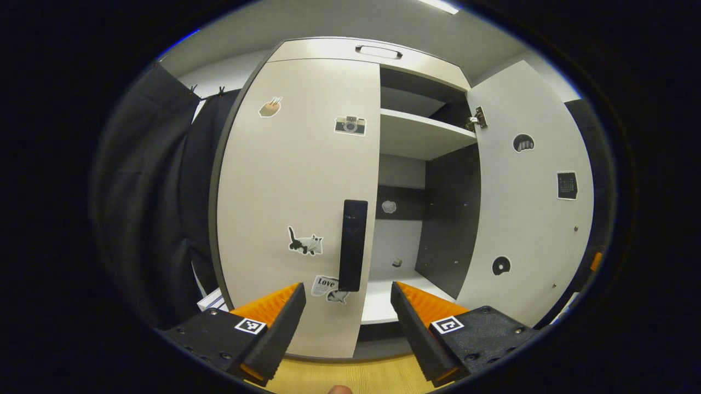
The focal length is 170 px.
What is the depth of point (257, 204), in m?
0.230
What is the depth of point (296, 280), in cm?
23.7
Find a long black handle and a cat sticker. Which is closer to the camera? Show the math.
Long black handle: at (354, 206), depth ≈ 21.3 cm
Cat sticker: at (308, 245), depth ≈ 23.8 cm
Comparison: 21.3 < 23.8
Answer: long black handle
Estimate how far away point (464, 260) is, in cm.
30.3
